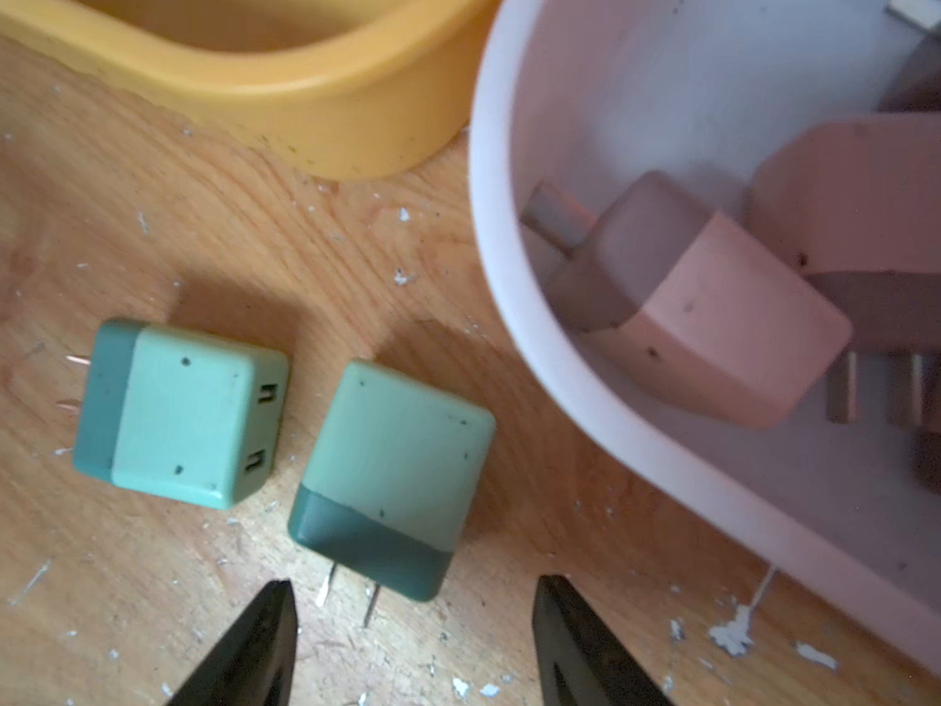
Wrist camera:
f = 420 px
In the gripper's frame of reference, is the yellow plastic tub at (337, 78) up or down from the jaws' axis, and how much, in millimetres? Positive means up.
95

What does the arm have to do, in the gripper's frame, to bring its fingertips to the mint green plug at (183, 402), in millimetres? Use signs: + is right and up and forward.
-60, 30, 29

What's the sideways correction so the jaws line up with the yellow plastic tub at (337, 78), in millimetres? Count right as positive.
-12

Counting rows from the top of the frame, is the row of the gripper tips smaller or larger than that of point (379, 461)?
Larger

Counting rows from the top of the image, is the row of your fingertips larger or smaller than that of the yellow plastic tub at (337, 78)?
Larger

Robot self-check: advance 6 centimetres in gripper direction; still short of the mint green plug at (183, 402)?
No

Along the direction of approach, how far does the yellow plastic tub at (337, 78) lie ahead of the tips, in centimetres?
1.3

